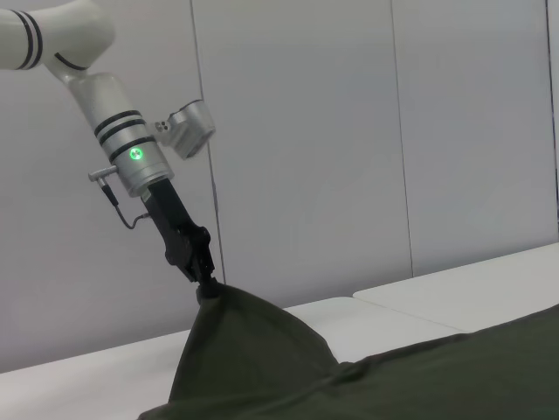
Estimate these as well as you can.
relative depth the surface at (x=219, y=69) wrt the surface at (x=238, y=296) (millimeters): 242
range to the surface at (x=530, y=235) (millimeters): 1177
closest between the surface at (x=419, y=208) and the surface at (x=20, y=130): surface at (x=20, y=130)
camera range to the surface at (x=186, y=304) (millimeters): 880
the surface at (x=219, y=69) distance from the surface at (x=238, y=296) (millimeters): 422
the surface at (x=231, y=126) depth (millimeters): 901
